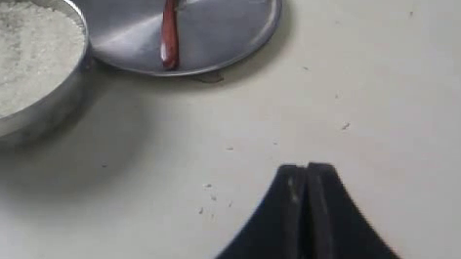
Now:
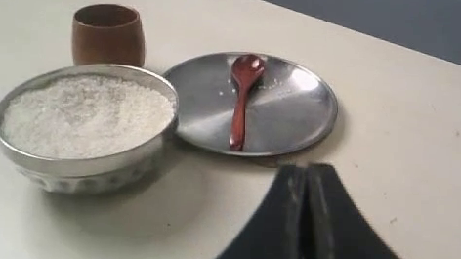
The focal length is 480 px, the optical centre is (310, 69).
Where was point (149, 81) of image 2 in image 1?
[49, 0]
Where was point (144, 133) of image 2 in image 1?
[51, 74]
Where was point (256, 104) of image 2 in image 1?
[188, 3]
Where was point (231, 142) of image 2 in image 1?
[164, 58]
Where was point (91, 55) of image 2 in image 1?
out of view
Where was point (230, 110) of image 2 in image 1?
[159, 16]
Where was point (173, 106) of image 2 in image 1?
[82, 31]
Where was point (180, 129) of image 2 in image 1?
[101, 48]
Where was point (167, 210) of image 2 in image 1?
[101, 150]
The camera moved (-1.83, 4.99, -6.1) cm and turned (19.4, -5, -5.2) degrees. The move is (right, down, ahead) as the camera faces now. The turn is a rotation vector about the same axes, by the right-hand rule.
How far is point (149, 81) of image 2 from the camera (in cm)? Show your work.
In image 1: (49, 0)
Lens distortion: small
Without the rotation = (49, 0) rotated by (-19.4, 5, 5.2) degrees = (101, 143)
Shift in y = 143 - 81 = 62 px
Pixels from centre = 143 - 69 = 74 px
Depth = (focal length · move down - pixels from centre · move ahead) / shift = (480 · 4.99 - 74 · (-6.1)) / 62 = (2395.2 - (-451.4)) / 62 = 2846.6 / 62 = 45.9 cm
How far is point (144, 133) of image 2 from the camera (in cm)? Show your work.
In image 1: (51, 74)
Lens distortion: small
Without the rotation = (51, 74) rotated by (-19.4, 5, 5.2) degrees = (84, 217)
Shift in y = 217 - 133 = 84 px
Pixels from centre = 217 - 69 = 148 px
Depth = (focal length · move down - pixels from centre · move ahead) / shift = (480 · 4.99 - 148 · (-6.1)) / 84 = (2395.2 - (-902.8)) / 84 = 3298 / 84 = 39.3 cm
